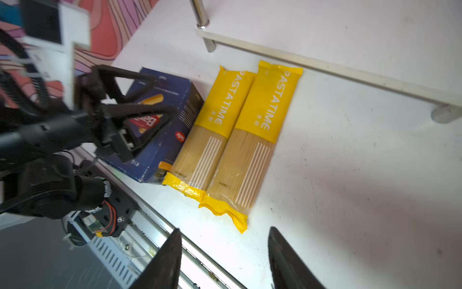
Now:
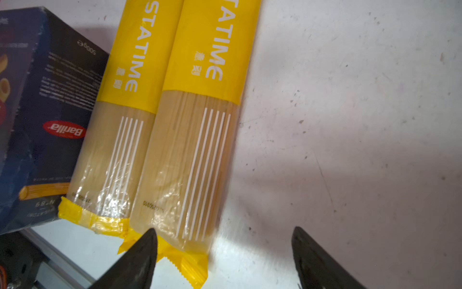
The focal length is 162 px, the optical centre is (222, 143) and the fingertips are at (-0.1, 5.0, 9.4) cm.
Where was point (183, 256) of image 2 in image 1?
[235, 215]
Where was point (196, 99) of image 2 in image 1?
[254, 137]
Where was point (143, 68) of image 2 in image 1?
[226, 114]
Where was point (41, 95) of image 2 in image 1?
[179, 118]
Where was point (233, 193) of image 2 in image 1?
[264, 189]
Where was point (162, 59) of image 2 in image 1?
[236, 111]
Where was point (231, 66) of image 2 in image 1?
[274, 125]
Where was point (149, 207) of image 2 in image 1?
[222, 185]
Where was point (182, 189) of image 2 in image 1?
[241, 180]
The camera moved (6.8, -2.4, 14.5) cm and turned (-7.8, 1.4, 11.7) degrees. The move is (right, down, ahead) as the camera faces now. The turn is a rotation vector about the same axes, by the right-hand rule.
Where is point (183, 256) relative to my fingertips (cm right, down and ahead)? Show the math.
In image 1: (235, 215)
Lens distortion: small
Without the rotation = (235, 215) rotated by (7.8, -1.4, -11.7) degrees = (242, 186)
Shift in y = 186 - 256 = -70 px
Pixels from centre = 186 - 143 = 43 px
Depth = (focal length × move down - pixels from centre × move ahead) / shift = (162 × (-2.4) - 43 × 14.5) / (-70) = (-388.8 - 623.5) / (-70) = -1012.3 / (-70) = 14.5 cm
Right of the camera ≈ -3.4 cm
Down from the camera ≈ 9.5 cm
From the fingertips = (right, down, depth) - fingertips = (-3.4, 9.5, 14.5) - (-0.1, 5.0, 9.4) = (-3.3, 4.5, 5.1) cm
Is that point where the fingertips would close? no
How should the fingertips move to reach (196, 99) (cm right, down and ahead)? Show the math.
In image 1: (254, 137)
Lens distortion: small
Without the rotation = (254, 137) rotated by (7.8, -1.4, -11.7) degrees = (246, 109)
Shift in x = 246 - 196 = 50 px
Pixels from centre = 246 - 222 = 24 px
Depth = (focal length × move right - pixels from centre × move ahead) / shift = (162 × 6.8 - 24 × 14.5) / 50 = (1101.6 - 348) / 50 = 753.6 / 50 = 15.1 cm
Right of the camera ≈ -2.3 cm
Down from the camera ≈ -3.8 cm
From the fingertips = (right, down, depth) - fingertips = (-2.3, -3.8, 15.1) - (-0.1, 5.0, 9.4) = (-2.2, -8.8, 5.7) cm
Is that point where the fingertips would close? no
